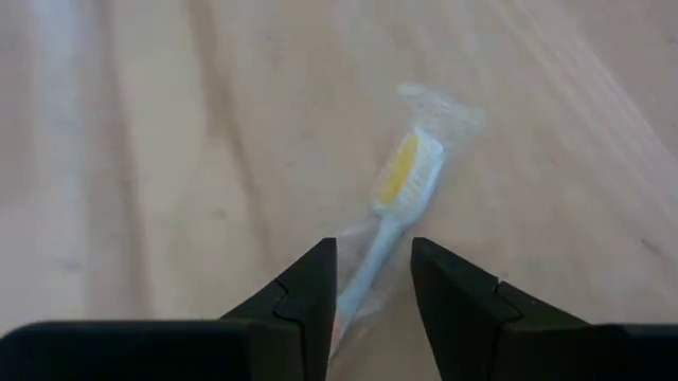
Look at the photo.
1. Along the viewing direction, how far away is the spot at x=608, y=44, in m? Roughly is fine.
About 0.13 metres.
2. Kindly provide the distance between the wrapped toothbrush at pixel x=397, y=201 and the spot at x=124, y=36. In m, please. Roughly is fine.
The distance is about 0.16 metres.
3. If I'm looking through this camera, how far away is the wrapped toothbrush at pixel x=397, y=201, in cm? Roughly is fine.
12 centimetres from the camera.
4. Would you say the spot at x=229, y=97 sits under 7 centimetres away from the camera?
Nope
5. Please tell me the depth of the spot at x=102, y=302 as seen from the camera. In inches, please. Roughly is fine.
Approximately 5 inches.
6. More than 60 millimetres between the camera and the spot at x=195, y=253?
Yep
